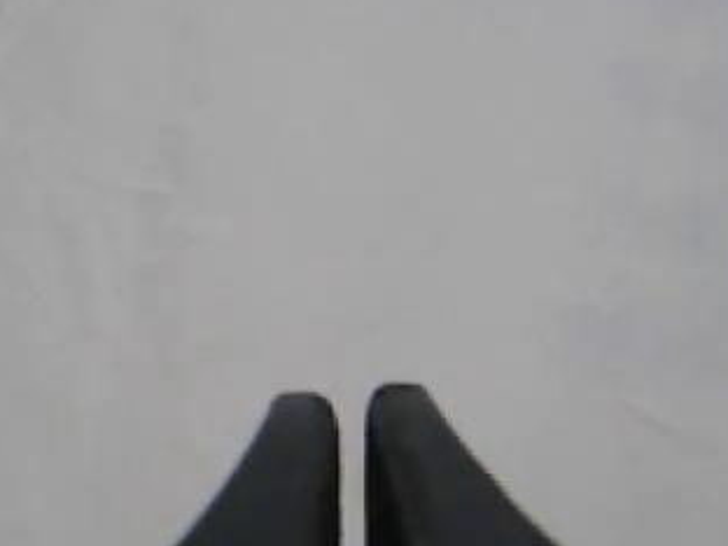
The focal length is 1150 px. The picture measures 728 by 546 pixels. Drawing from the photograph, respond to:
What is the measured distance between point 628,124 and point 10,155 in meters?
0.41

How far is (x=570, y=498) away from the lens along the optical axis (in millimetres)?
718

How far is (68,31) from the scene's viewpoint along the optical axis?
78.3cm

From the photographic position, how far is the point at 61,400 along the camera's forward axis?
0.76 m

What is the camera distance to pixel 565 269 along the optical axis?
732 millimetres

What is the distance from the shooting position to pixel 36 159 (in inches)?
30.53

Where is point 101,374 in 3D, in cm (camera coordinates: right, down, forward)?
(-17.5, 6.8, 76.3)

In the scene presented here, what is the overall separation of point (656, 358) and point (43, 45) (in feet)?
1.50

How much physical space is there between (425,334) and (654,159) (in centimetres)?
18.3

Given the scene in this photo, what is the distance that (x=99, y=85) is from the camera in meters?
0.78

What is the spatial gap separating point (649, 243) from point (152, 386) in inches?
13.15

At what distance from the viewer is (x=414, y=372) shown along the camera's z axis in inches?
28.76

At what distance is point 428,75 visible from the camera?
75.0 cm

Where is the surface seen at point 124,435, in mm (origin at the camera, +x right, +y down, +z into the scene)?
(-158, 107, 760)

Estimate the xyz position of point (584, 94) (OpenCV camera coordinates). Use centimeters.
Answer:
(14.2, -11.5, 74.4)

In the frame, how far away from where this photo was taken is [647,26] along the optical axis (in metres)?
0.75

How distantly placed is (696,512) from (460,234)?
218 millimetres

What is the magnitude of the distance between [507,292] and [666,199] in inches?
4.59
